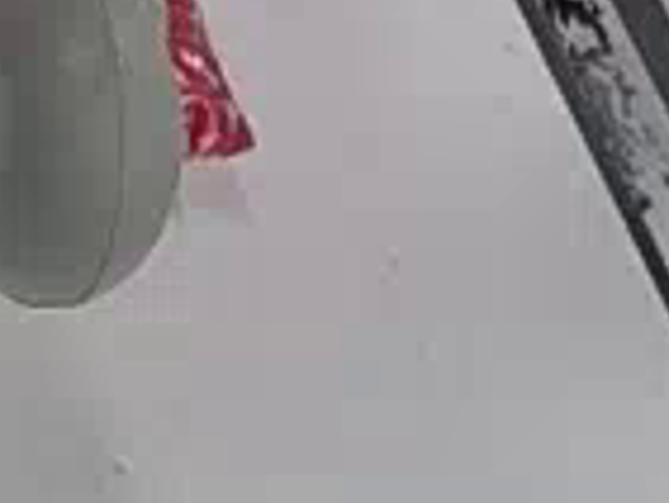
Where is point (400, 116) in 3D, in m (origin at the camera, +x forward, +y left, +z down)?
(0.494, -0.030, -0.064)

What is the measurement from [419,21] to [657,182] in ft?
7.006

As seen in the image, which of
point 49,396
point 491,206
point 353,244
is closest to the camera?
point 49,396

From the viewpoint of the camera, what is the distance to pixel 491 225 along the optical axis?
512 mm

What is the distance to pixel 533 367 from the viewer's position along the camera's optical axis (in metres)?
0.492

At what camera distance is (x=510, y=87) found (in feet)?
1.899

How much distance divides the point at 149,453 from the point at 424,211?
0.199m

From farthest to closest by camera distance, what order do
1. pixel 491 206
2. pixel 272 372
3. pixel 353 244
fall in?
pixel 491 206 → pixel 353 244 → pixel 272 372

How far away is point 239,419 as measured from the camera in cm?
35.6

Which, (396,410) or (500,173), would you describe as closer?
(396,410)

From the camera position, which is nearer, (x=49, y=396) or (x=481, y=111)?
(x=49, y=396)

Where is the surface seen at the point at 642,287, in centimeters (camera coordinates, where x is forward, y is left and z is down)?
(59.1, -16.0, 1.7)

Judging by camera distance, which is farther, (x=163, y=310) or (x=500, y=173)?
(x=500, y=173)

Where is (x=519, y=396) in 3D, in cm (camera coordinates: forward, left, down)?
(47.6, -7.7, 6.1)

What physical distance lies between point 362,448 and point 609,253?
24.0cm

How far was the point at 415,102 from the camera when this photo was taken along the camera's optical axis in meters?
0.507

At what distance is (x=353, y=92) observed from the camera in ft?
1.554

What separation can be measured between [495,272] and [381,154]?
0.079 m

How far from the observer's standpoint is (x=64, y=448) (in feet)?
0.994

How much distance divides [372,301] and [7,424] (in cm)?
17.6

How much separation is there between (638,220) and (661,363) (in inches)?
74.59

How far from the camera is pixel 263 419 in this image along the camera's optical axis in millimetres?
365

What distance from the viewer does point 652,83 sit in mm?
2772
